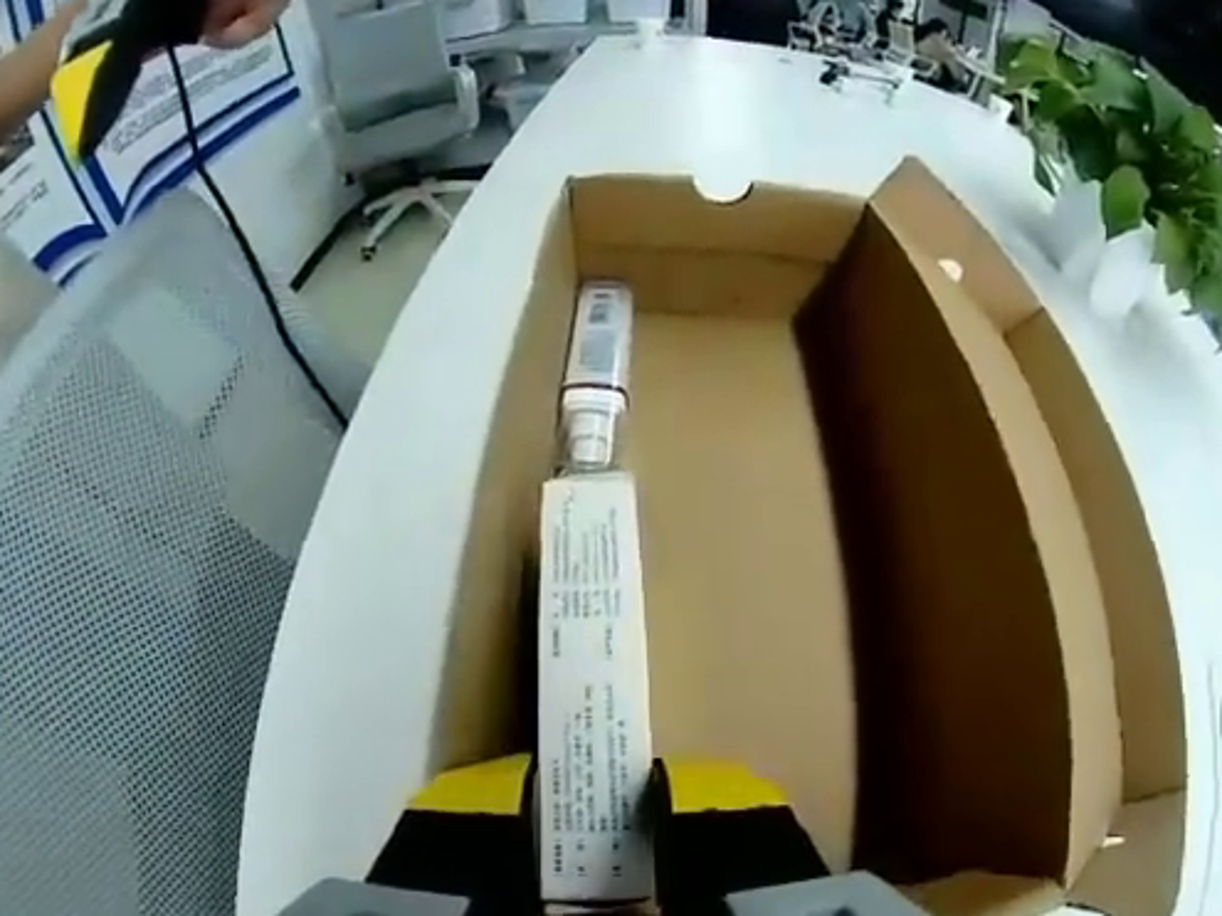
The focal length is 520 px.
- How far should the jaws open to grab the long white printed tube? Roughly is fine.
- About 27 mm.
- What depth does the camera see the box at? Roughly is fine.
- It's roughly 143 mm from the lens.
